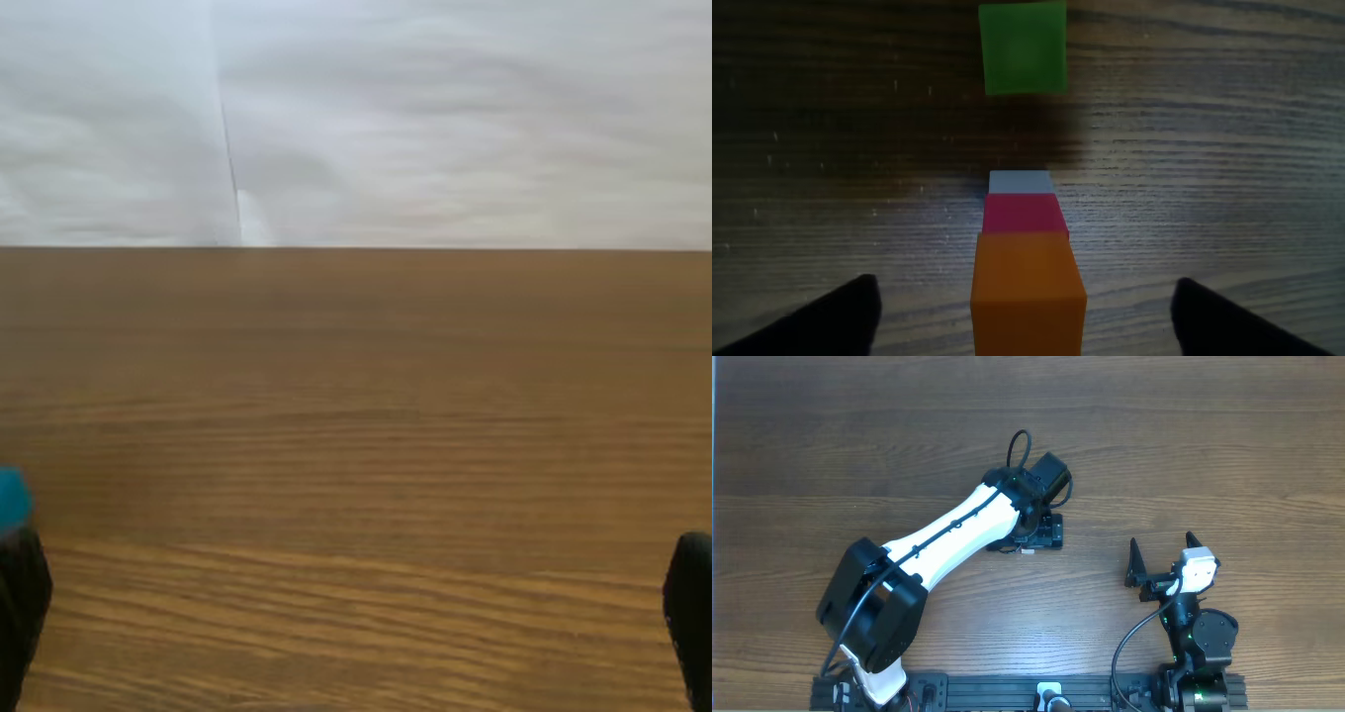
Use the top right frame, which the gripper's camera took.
In its own frame, the gripper should go toward the orange cube at (1028, 265) by 2 mm right and 21 mm up.
